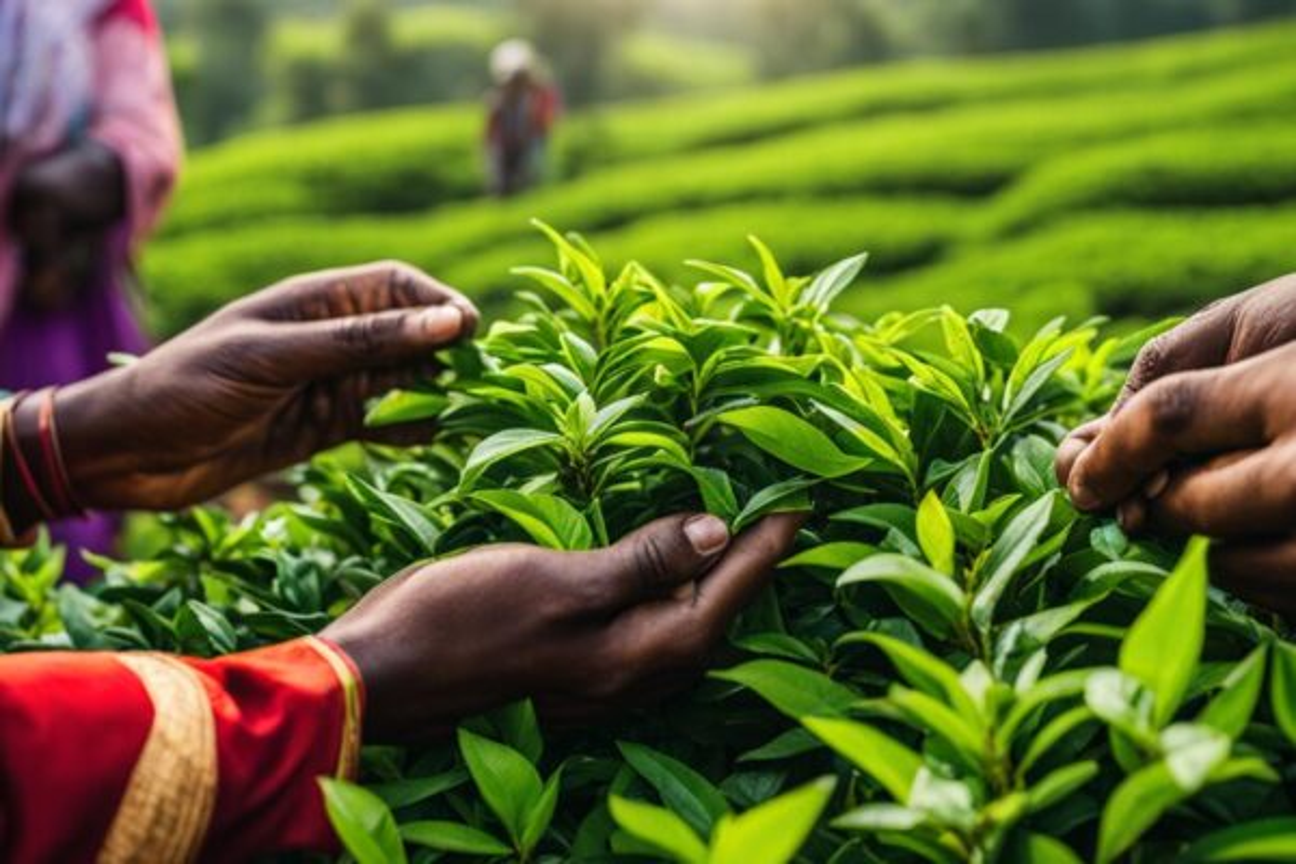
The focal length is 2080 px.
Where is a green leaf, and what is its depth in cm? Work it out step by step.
Location: (1169, 633)
Edges: (1154, 722), (1195, 538)
Size in pixels = √((1195 - 1154)² + (722 - 538)²) = 189 px
True size ≈ 5.7 cm
Distance from the camera = focal length · true size / size in pixels = 2080 · 5.7 / 189 = 62.7 cm
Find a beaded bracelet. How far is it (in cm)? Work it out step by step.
Location: (55, 454)
Edges: (42, 392), (72, 513)
Size in pixels = √((72 - 42)² + (513 - 392)²) = 125 px
True size ≈ 6.2 cm
Distance from the camera = focal length · true size / size in pixels = 2080 · 6.2 / 125 = 103.2 cm
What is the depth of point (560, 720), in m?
0.77
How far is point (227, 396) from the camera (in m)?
1.02
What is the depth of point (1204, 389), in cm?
70.8
